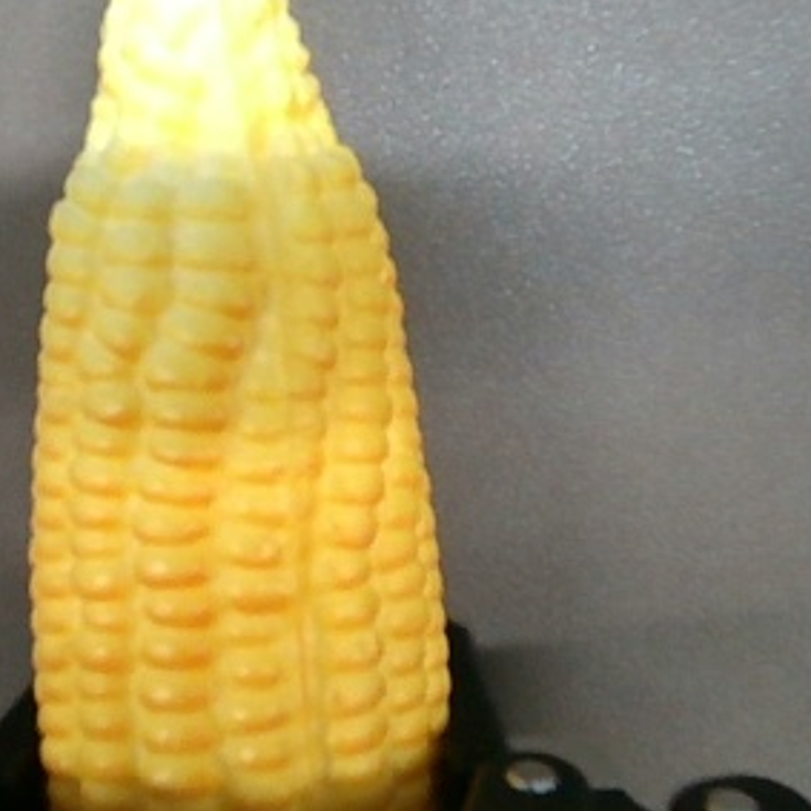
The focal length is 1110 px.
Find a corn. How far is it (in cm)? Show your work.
Location: (236, 588)
Edges: (35, 431), (413, 415)
Size in pixels = √((413 − 35)² + (431 − 415)²) = 378 px
Actual size ≈ 4.1 cm
Depth = focal length × actual size / size in pixels = 1110 × 4.1 / 378 = 12.0 cm
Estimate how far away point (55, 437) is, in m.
0.12
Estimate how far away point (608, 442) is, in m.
0.15
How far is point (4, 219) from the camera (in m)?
0.15
